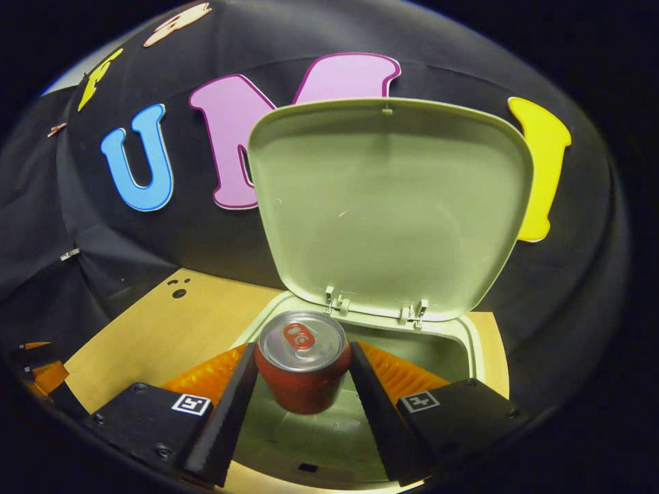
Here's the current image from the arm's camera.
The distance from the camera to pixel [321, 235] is 0.168 meters.
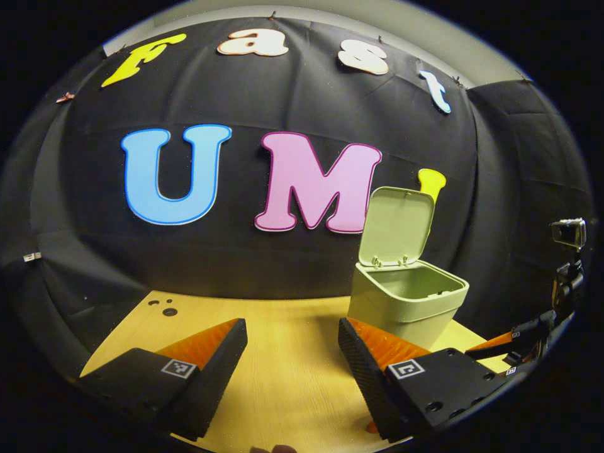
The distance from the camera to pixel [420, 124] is 0.553 meters.
